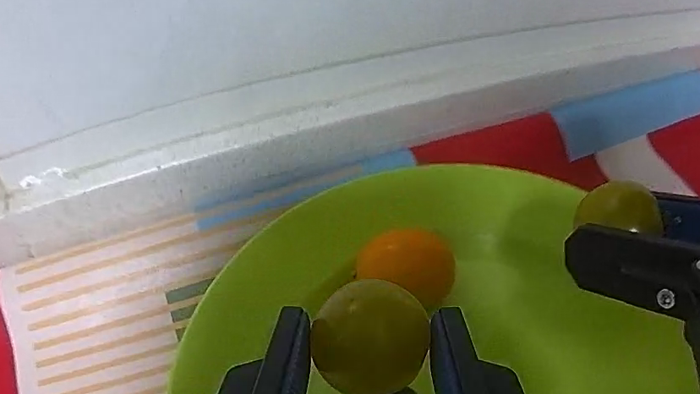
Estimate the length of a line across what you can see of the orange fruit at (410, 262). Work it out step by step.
Physical span ≈ 3.7 cm
Endpoints: (367, 243), (454, 281)
Apparent span = √((454 - 367)² + (281 - 243)²) = 95 px
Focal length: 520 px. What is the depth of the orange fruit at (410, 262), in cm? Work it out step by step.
Distance = focal length × physical span / apparent span = 520 × 3.7 / 95 = 20.3 cm
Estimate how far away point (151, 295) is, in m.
0.200
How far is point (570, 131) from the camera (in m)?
0.269
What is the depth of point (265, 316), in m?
0.187
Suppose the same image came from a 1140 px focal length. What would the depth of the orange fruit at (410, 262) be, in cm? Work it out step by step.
Distance = focal length × physical span / apparent span = 1140 × 3.7 / 95 = 44.4 cm
